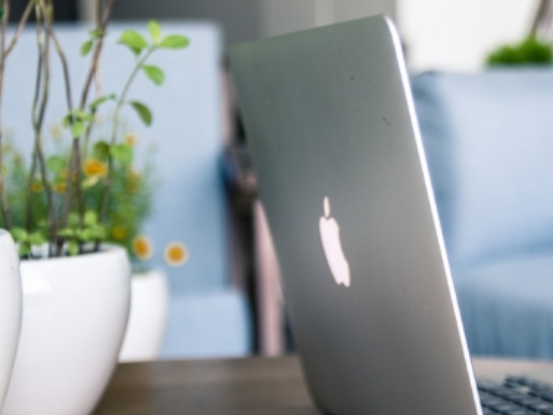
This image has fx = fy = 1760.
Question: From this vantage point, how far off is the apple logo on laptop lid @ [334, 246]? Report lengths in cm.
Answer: Around 89.7 cm.

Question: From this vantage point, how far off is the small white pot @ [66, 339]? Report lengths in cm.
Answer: Around 96.2 cm.

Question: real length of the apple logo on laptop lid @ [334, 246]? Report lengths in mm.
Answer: Around 46 mm.

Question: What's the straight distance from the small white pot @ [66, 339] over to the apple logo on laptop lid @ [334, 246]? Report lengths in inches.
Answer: Around 6.7 in.

